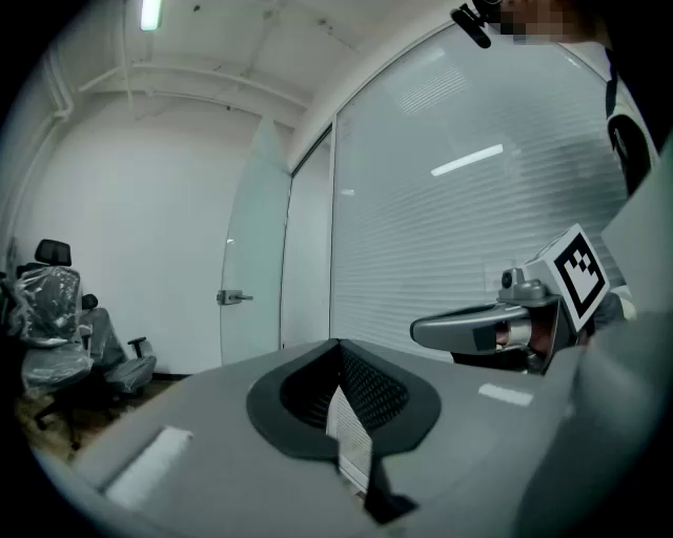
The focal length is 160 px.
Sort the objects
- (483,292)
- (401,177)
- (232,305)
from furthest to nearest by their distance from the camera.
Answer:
(232,305) → (401,177) → (483,292)

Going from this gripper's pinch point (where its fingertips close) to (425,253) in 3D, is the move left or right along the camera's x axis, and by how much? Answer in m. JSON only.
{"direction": "right", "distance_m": 0.241}

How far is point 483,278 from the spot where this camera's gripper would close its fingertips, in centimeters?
37.4

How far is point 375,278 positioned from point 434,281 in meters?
0.209

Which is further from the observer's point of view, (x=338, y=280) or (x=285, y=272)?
(x=285, y=272)

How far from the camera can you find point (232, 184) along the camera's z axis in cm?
147.1

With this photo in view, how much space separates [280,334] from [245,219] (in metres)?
1.092

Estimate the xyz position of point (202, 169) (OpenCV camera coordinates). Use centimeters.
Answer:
(-148.3, -106.1, 126.0)

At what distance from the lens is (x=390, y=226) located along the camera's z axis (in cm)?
52.3

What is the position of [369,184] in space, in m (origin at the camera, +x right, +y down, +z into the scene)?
(0.133, -0.345, 0.617)

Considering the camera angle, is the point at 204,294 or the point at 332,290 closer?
the point at 332,290

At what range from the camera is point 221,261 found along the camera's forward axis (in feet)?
4.477

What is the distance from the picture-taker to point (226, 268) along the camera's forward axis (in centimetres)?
63.4

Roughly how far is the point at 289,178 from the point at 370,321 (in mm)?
1646

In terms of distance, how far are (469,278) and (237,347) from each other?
1.001m

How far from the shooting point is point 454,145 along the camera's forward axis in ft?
1.100

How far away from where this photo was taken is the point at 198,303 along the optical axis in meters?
1.191

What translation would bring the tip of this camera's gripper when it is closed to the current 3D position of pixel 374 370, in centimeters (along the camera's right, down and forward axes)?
(1.1, -0.1, -3.9)

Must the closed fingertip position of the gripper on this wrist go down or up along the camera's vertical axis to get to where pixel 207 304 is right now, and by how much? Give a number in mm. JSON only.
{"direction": "down", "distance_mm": 309}

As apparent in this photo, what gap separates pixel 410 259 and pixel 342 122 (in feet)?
3.380

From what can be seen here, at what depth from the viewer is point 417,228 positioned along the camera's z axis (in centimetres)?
44.2

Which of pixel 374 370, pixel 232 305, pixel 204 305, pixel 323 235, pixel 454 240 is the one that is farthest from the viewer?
pixel 204 305

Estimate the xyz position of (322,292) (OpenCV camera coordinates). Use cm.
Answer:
(-8.9, 15.0, 89.2)

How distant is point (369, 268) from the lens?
585mm

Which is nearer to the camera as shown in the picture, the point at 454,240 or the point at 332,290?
the point at 454,240

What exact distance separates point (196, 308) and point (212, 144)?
1.862 m

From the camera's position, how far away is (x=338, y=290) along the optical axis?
2.337 ft
